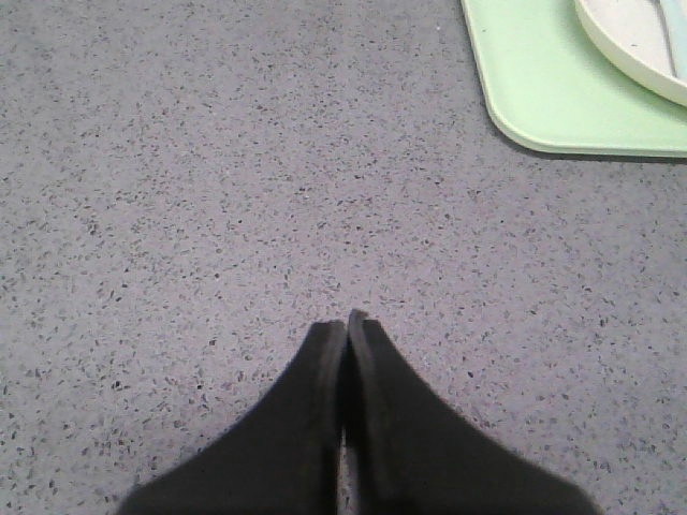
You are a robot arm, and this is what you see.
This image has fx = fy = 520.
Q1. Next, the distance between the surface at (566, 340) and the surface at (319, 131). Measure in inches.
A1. 6.7 inches

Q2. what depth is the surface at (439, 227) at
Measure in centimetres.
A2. 27.4 centimetres

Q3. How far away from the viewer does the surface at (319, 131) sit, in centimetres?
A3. 30.4 centimetres

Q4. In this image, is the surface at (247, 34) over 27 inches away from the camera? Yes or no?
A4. no

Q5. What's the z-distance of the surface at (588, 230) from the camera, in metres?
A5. 0.283 metres

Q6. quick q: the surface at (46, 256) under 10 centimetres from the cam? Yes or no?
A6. no

